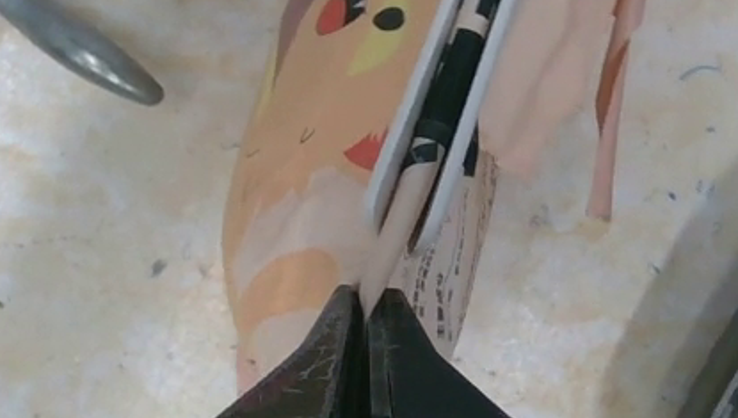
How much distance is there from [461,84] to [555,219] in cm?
21.8

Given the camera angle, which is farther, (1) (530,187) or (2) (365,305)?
(1) (530,187)

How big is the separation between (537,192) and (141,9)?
0.194 metres

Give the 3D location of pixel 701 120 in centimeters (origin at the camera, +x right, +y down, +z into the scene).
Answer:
(15.3, -4.1, 34.7)

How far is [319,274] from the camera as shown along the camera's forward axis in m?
0.149

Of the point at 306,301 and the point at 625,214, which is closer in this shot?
the point at 306,301

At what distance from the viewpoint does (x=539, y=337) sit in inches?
13.72

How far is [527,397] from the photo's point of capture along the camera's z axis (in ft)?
1.145

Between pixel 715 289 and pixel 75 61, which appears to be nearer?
pixel 75 61

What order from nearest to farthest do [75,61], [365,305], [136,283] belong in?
[365,305]
[75,61]
[136,283]

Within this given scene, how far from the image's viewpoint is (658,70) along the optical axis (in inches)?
13.63

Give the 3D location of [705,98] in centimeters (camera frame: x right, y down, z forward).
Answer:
(15.5, -5.1, 34.7)

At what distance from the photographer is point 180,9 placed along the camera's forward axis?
1.116 feet

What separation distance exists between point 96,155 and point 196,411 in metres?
0.122

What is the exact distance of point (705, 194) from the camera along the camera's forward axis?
13.72 inches

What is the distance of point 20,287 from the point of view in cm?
34.2

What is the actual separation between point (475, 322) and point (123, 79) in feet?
0.597

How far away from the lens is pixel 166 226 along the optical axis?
0.343 m

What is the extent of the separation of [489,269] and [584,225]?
0.157 feet

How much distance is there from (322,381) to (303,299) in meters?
0.057

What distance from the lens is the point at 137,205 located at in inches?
13.48

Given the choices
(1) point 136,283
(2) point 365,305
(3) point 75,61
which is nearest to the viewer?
(2) point 365,305

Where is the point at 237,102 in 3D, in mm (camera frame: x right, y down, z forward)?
(-58, -47, 342)
